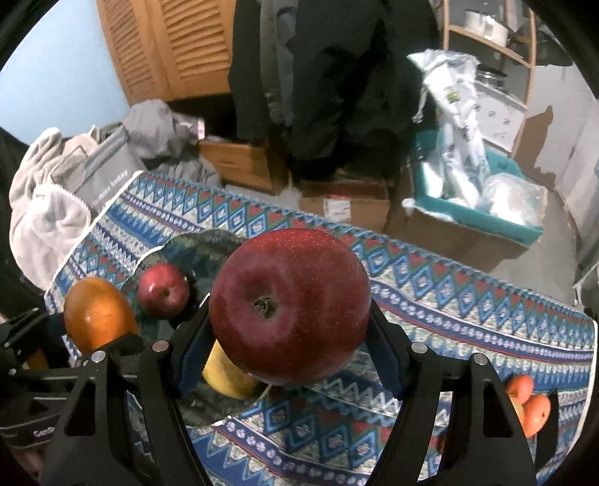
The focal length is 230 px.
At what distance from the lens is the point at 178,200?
1.279ft

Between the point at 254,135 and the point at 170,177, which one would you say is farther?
the point at 254,135

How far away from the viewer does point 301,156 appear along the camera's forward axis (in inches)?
19.89

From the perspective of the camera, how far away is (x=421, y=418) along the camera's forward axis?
41mm

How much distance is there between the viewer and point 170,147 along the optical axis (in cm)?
67.0

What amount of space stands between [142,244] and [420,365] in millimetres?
428

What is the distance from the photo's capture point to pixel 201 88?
604 millimetres

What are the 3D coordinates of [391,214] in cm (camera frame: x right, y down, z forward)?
(28.9, -7.6, 60.6)

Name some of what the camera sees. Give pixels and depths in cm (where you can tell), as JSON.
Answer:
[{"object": "small apple", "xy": [163, 290], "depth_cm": 24.5}, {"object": "orange", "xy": [97, 314], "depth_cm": 10.3}, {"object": "large red apple", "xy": [290, 307], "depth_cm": 7.3}, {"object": "teal bin", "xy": [479, 209]}]

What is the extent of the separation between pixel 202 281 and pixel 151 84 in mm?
878

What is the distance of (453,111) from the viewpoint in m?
0.298

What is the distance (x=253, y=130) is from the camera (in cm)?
54.8

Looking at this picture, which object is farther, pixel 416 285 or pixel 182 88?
pixel 182 88

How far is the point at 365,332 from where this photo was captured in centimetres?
9.5

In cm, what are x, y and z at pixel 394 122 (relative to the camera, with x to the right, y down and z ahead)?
(23.5, -27.0, 43.2)

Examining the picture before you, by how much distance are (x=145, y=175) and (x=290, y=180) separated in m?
0.573

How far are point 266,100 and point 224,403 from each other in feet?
1.951

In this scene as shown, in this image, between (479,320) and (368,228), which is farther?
(368,228)
